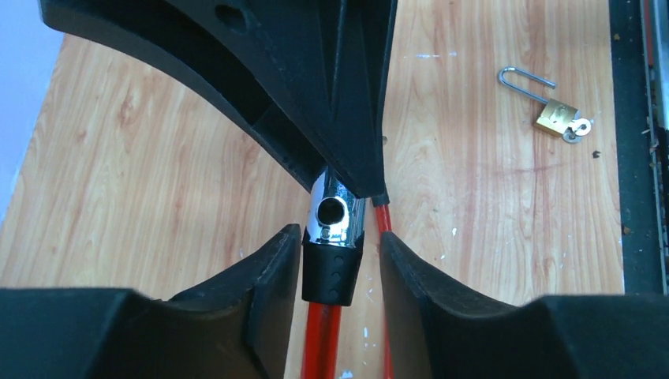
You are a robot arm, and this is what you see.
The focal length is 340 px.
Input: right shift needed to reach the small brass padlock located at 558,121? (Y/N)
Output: Y
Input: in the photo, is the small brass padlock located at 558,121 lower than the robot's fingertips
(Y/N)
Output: N
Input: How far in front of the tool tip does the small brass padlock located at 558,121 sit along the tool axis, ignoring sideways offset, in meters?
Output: 0.173
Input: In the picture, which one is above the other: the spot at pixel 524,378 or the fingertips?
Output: the fingertips
